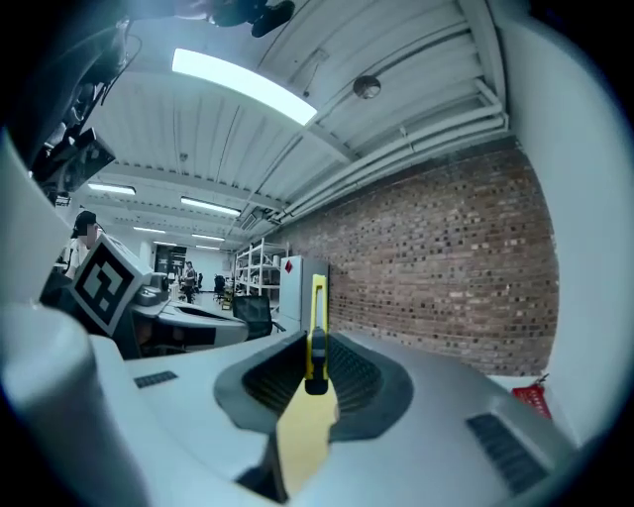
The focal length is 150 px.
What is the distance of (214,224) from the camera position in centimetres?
374.5

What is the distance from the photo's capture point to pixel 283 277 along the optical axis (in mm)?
2067

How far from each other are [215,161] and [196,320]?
8.448 feet

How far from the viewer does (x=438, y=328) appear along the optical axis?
1.099 meters

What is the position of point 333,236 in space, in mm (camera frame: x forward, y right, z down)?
(2266, 211, -319)

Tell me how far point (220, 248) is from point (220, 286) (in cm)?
139.6

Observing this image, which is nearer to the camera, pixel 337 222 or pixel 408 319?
pixel 408 319

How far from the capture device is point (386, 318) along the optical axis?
1.507 meters

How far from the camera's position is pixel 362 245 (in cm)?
186.3

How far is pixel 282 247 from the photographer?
10.172 ft

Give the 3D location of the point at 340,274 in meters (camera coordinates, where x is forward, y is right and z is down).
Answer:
(2.085, 0.292, 0.250)

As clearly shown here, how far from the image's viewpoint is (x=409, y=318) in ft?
4.344

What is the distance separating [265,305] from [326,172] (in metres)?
2.095

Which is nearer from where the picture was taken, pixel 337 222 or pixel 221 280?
pixel 337 222

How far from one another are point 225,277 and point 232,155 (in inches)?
172.45

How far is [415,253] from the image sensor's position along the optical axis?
136.4 cm

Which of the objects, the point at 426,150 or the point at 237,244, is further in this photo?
the point at 237,244

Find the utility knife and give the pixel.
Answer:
(315, 322)
